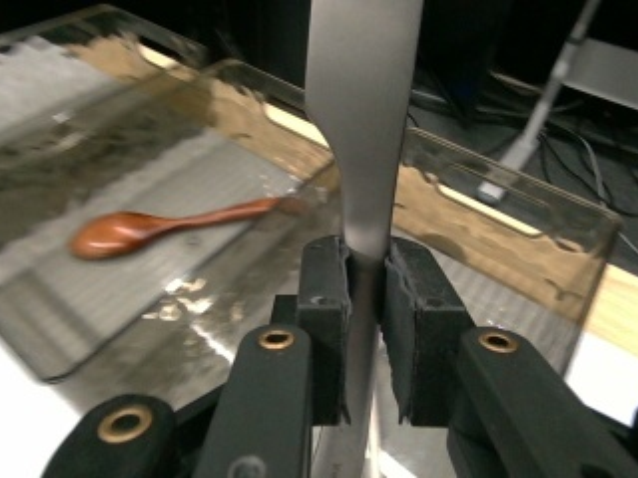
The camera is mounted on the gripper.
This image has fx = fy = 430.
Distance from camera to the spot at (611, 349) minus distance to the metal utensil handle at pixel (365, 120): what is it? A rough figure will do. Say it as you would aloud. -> nineteen centimetres
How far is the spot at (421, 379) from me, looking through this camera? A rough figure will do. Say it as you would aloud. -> eight centimetres
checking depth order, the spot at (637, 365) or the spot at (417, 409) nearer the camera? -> the spot at (417, 409)
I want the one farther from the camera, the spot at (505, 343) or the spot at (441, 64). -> the spot at (441, 64)
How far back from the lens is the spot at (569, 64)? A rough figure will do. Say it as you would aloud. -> one hundred thirty-five centimetres
